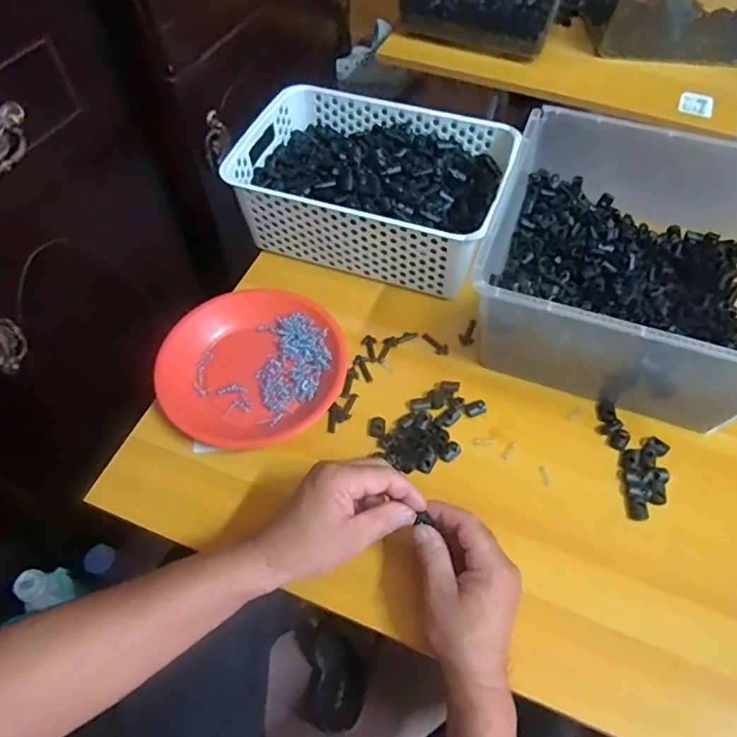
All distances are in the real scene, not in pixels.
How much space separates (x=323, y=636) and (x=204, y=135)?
733mm

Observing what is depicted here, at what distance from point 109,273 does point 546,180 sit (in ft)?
1.840

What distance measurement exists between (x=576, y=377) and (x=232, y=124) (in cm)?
52.3

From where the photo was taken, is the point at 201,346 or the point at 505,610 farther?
the point at 201,346

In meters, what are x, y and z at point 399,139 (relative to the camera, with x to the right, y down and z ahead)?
(0.038, -0.282, 0.686)

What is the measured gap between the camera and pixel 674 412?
559 millimetres

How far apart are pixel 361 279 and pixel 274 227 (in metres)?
0.118

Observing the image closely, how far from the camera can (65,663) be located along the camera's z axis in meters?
0.363

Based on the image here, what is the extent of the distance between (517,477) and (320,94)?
531 mm

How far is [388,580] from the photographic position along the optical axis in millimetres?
467

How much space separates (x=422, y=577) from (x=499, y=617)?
2.53 inches

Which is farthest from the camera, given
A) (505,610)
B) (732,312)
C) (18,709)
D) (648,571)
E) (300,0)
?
(300,0)

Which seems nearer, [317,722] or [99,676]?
[99,676]

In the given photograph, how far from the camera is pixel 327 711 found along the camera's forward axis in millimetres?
837

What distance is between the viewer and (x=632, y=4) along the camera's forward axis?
0.894 m

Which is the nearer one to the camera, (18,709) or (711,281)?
(18,709)

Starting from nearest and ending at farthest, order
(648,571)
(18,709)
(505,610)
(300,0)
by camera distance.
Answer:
(18,709), (505,610), (648,571), (300,0)

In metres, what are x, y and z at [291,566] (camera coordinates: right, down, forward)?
(-0.057, 0.147, 0.412)

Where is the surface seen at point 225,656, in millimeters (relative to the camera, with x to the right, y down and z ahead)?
(-132, 266, 514)

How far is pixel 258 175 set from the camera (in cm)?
67.5

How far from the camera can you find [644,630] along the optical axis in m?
0.469

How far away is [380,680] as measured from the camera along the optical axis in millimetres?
836

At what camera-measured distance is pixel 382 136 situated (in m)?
0.686
